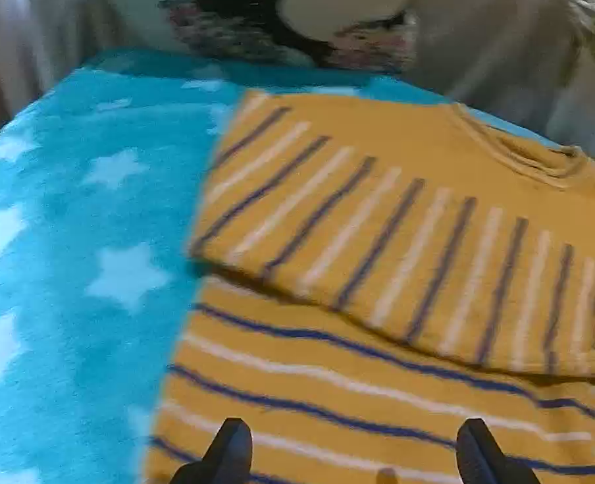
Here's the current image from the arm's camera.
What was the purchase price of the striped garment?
The photo cannot tell.
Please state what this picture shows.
The picture shows a mustard-yellow garment with navy and white stripes, partly folded on a turquoise fabric patterned with white stars, with two dark gripper tips at the lower edge.
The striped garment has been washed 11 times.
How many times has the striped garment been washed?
11 times.
Of the spot at pixel column 542, row 27 and the spot at pixel column 287, row 339, which is a longer way from the camera? Reply in plain English.
I think the spot at pixel column 542, row 27.
Tell me how far into the scene the mustard-yellow sweater at column 391, row 391 sits, measured from the camera. Reply in plain English.
18.4 cm or so.
Give the depth of the turquoise star blanket at column 30, row 273 relative to the camera. Reply in plain English.
Approximately 24.8 cm.
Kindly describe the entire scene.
A mustard-yellow garment with navy and white stripes lies on a turquoise fabric with white stars, and part of it is folded over. Two dark gripper tips are visible at the bottom of the view. Greyish fabric and a dark, white and floral-patterned item appear in the background.
